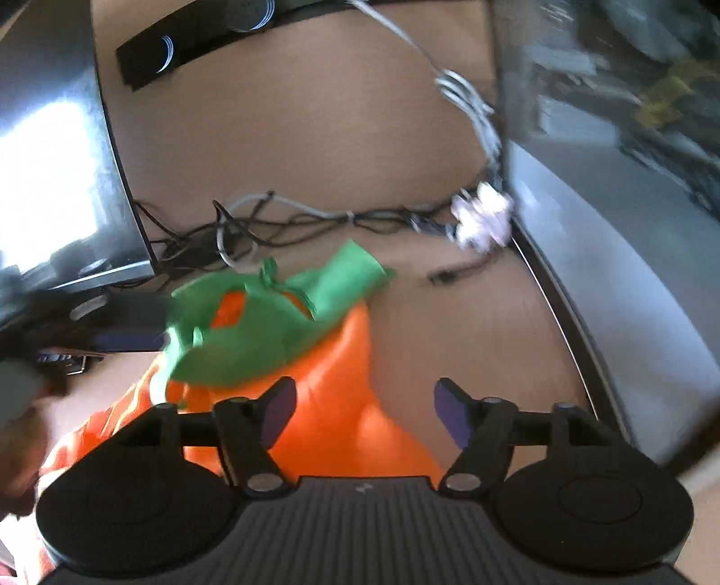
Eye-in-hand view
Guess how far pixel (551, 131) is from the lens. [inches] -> About 11.2 in
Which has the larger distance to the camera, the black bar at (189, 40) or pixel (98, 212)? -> The black bar at (189, 40)
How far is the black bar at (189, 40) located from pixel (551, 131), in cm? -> About 46.6 cm
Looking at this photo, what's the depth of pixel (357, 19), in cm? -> About 30.1 cm
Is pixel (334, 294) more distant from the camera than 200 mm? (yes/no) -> Yes
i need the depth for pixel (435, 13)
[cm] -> About 28.8 cm
